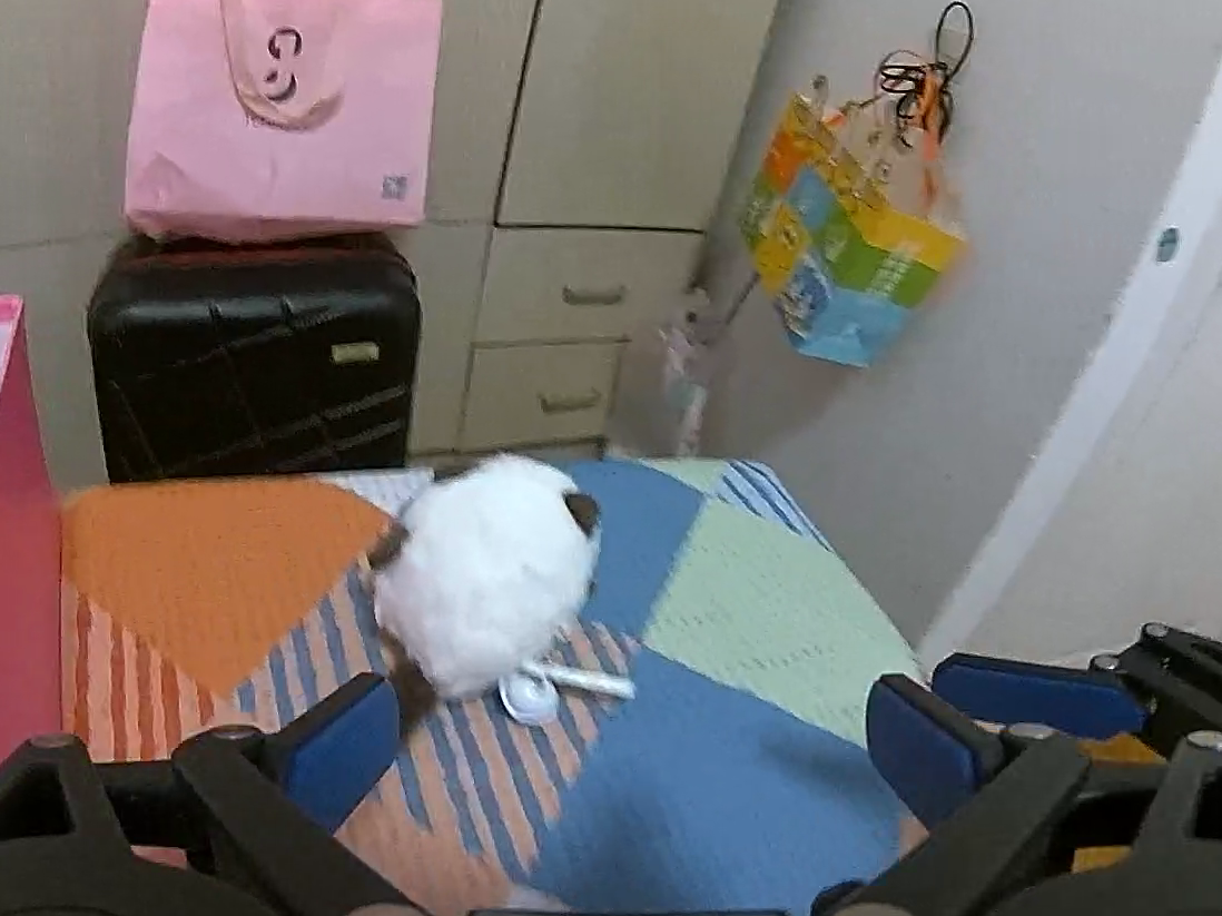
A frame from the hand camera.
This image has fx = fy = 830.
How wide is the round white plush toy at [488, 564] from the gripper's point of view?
3 inches
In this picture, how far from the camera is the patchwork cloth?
11 inches
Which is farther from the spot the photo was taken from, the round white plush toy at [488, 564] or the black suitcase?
The black suitcase
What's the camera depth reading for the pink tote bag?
28 inches
